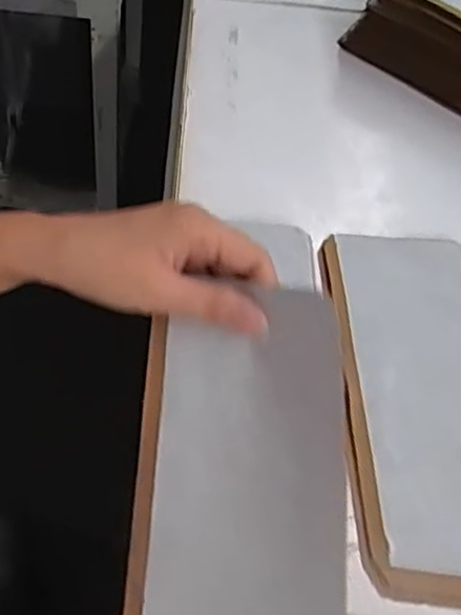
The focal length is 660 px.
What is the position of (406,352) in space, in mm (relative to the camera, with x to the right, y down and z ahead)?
(112, 23, 483)

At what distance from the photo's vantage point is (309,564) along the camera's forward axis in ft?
1.16

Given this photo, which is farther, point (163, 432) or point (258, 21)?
point (258, 21)

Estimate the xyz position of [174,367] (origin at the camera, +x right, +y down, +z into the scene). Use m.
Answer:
(-0.031, 0.029, 0.367)

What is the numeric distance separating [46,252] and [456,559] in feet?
0.91

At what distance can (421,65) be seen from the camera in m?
0.60

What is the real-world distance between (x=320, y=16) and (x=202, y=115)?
0.21 m

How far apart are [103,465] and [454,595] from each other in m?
0.25

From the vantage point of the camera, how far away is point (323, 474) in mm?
356

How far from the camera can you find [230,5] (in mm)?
638

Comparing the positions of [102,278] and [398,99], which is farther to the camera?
[398,99]

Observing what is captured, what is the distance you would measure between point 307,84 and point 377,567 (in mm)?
383

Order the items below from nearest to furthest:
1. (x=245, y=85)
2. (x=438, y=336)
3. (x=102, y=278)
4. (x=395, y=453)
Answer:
(x=102, y=278)
(x=395, y=453)
(x=438, y=336)
(x=245, y=85)

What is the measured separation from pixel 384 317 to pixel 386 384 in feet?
0.16

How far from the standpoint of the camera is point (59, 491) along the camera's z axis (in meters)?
0.56

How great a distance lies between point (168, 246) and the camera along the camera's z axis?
1.149ft

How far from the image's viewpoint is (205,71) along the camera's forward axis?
580mm

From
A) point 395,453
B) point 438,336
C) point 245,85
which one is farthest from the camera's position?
point 245,85

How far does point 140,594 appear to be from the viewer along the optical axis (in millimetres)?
369

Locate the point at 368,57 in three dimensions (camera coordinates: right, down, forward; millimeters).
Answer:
(132, -240, 623)

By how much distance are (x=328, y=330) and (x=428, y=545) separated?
0.15 metres

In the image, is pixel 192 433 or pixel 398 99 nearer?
pixel 192 433

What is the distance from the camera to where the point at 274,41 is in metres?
0.62
